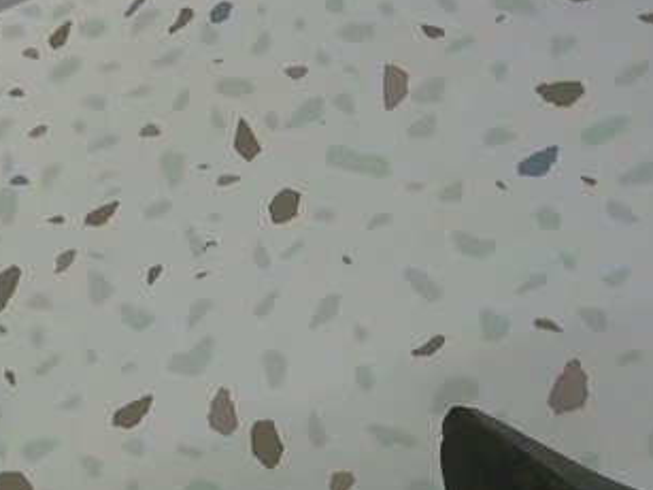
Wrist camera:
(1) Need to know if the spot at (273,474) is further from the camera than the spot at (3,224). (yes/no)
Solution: No
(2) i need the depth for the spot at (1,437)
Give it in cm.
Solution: 34.7 centimetres
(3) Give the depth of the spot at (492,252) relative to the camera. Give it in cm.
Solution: 35.8 centimetres
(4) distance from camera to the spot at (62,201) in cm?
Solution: 41.1 centimetres
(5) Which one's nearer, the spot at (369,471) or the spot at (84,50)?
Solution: The spot at (369,471)
